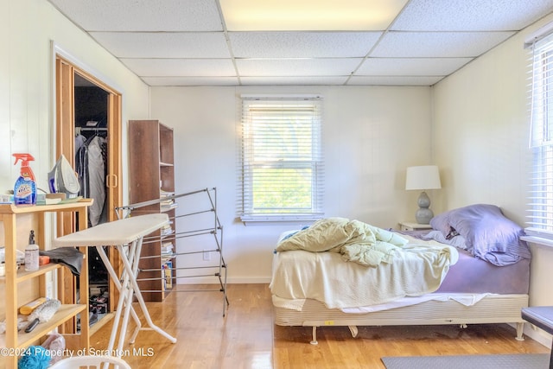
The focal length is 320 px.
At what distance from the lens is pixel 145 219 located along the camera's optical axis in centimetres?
218

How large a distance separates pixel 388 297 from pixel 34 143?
8.26 ft

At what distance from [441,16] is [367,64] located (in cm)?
93

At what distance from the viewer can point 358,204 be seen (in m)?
3.84

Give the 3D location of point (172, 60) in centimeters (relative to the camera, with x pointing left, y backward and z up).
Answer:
(98, -298, 117)

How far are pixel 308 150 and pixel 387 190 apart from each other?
1072 millimetres

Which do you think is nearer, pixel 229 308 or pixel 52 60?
pixel 52 60

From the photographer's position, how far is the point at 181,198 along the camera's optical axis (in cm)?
376

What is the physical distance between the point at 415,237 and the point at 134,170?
2.87 meters

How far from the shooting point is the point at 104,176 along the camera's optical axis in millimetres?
3027

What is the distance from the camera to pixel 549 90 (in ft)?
7.32

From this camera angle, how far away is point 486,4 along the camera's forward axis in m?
2.08

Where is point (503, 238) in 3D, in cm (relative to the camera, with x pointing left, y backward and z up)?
(-170, -237, -40)

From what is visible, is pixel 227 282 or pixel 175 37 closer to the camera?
pixel 175 37

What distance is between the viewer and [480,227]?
2418 millimetres

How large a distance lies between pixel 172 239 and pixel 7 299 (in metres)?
2.35

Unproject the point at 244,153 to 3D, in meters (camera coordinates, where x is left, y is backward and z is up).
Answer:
(0.38, -3.77, 0.37)

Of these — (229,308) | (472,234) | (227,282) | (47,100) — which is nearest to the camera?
(47,100)

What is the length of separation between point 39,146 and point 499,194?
3479 millimetres

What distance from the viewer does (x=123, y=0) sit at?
2010mm

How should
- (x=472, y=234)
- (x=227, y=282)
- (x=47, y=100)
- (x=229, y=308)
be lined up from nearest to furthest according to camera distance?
(x=47, y=100) < (x=472, y=234) < (x=229, y=308) < (x=227, y=282)

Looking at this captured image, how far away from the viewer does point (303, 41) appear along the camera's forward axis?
260cm

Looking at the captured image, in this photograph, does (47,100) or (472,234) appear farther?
(472,234)
